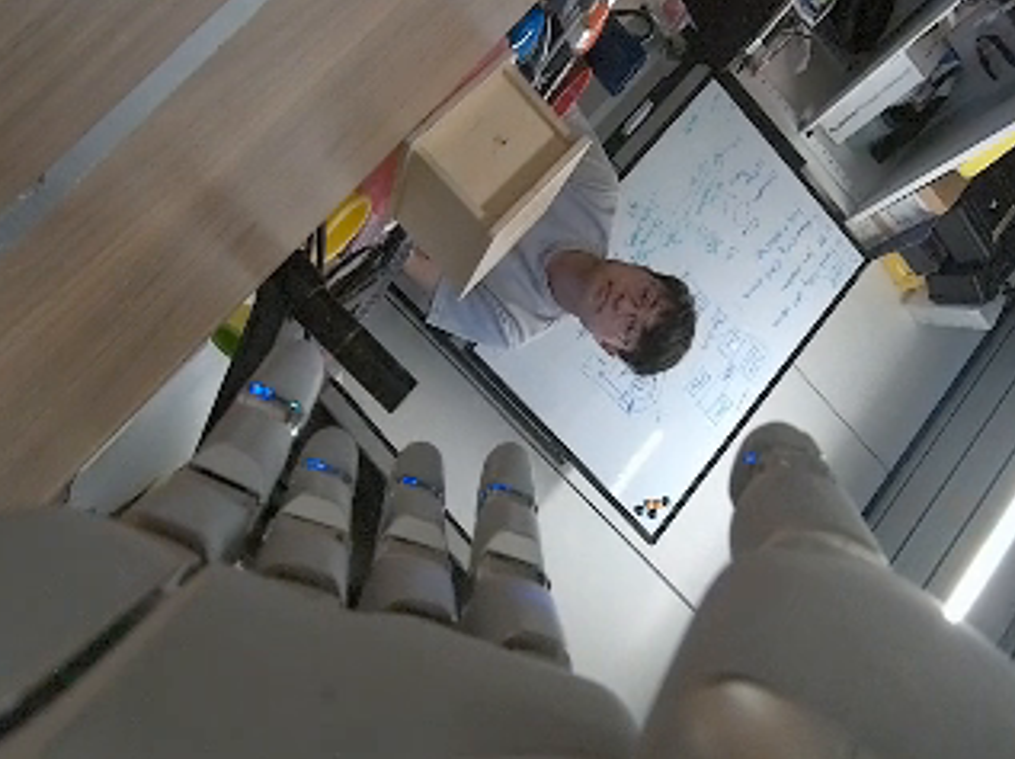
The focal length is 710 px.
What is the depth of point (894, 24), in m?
2.118
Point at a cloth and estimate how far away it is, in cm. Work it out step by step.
Pixel: (507, 309)
Edge pixels: (462, 337), (616, 192)
Size in the image = sqrt((616 - 462)^2 + (337 - 192)^2) = 212 px
Physical size: about 41.0 cm
Depth = focal length * physical size / size in the image = 710 * 41.0 / 212 = 137.3 cm
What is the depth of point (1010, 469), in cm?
219.1
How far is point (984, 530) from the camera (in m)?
2.098
